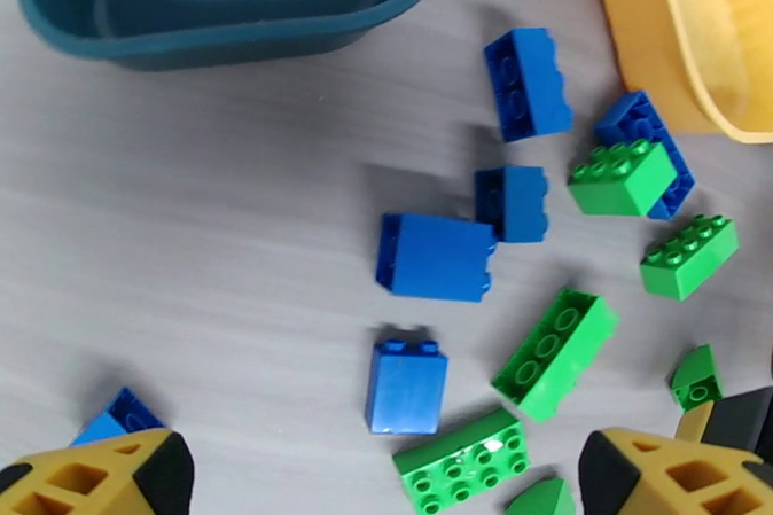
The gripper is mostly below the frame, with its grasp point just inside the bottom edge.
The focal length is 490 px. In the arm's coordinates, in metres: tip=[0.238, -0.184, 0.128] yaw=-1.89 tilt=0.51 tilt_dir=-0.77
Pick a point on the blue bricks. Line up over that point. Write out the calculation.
Blue bricks: pixel (528, 83)
Spot straight below the gripper: (306, 344)
Offset right in the image: about 0.090 m
Offset up in the image: about 0.114 m
Image right, in the arm's axes = (cos(yaw), sin(yaw)) = (cos(-1.89), sin(-1.89)) = (-0.314, -0.949)
Image up, in the arm's axes = (-sin(yaw), cos(yaw)) = (0.949, -0.314)
Move = offset right * image right + offset up * image up = 0.090 * (-0.314, -0.949) + 0.114 * (0.949, -0.314) = (0.080, -0.121) m
New position = tip + move = (0.238, -0.184) + (0.080, -0.121) = (0.318, -0.305) m
Length of the move = sqrt(0.080^2 + (-0.121)^2) = 0.145 m
Lined up already (within 0.02 m)? 0.145 >= 0.02, so no
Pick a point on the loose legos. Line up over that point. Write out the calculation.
Loose legos: pixel (436, 256)
Spot straight below the gripper: (306, 344)
Offset right in the image: about 0.047 m
Offset up in the image: about 0.041 m
Image right, in the arm's axes = (cos(yaw), sin(yaw)) = (cos(-1.89), sin(-1.89)) = (-0.314, -0.949)
Image up, in the arm's axes = (-sin(yaw), cos(yaw)) = (0.949, -0.314)
Move = offset right * image right + offset up * image up = 0.047 * (-0.314, -0.949) + 0.041 * (0.949, -0.314) = (0.024, -0.057) m
New position = tip + move = (0.238, -0.184) + (0.024, -0.057) = (0.262, -0.241) m
Length of the move = sqrt(0.024^2 + (-0.057)^2) = 0.062 m
Lined up already (within 0.02 m)? 0.062 >= 0.02, so no
